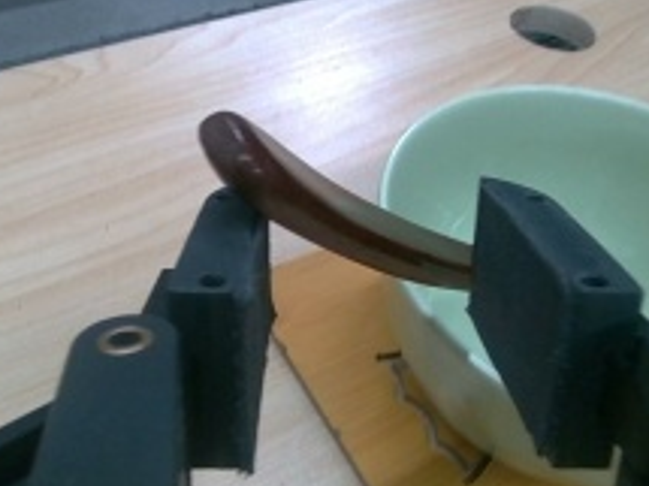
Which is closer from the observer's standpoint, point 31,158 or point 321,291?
point 321,291

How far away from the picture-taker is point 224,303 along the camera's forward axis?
7.3 cm

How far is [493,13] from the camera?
1.231 feet

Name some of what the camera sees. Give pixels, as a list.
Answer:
- dark brown wooden spoon (330, 209)

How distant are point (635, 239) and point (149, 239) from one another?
170 mm

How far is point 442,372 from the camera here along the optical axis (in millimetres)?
157

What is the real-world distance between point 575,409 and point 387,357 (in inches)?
5.33

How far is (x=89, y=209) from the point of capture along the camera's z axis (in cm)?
24.8

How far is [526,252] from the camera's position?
8.7 cm

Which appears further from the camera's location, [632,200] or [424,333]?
[632,200]

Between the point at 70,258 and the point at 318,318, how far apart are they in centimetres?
9.1

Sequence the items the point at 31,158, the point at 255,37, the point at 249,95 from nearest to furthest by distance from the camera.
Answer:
the point at 31,158 < the point at 249,95 < the point at 255,37

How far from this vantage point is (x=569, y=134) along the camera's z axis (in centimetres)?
21.3

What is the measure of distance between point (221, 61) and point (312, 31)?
5.6 centimetres

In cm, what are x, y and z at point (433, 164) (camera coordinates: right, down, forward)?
(3.2, -2.4, 19.7)

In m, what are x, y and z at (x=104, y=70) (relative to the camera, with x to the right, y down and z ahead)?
(-0.106, -0.083, 0.307)

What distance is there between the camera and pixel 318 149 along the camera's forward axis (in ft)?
0.928

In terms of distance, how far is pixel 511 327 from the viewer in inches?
3.61
